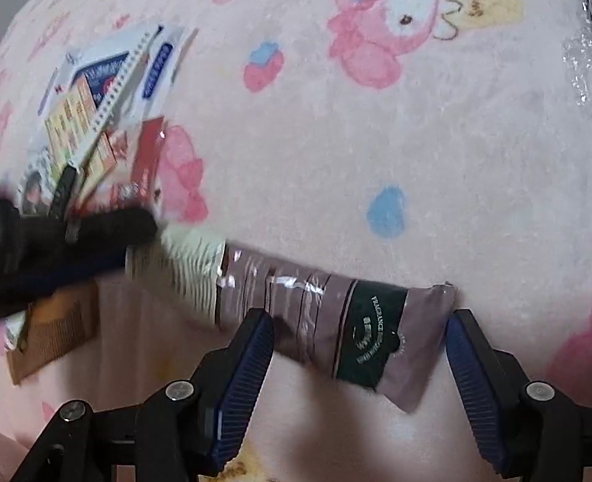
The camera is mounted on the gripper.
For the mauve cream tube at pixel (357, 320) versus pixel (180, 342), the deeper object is pixel (180, 342).
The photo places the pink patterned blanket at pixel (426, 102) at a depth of 13.8 cm.
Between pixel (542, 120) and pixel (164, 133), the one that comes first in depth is pixel (542, 120).
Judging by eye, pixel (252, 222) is 16.2 cm from the camera.
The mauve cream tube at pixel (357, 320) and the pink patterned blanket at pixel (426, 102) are 8.8 cm apart.
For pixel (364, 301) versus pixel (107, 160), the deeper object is pixel (107, 160).
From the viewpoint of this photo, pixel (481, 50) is 13.3 cm away.
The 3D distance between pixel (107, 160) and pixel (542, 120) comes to 23.5 cm.
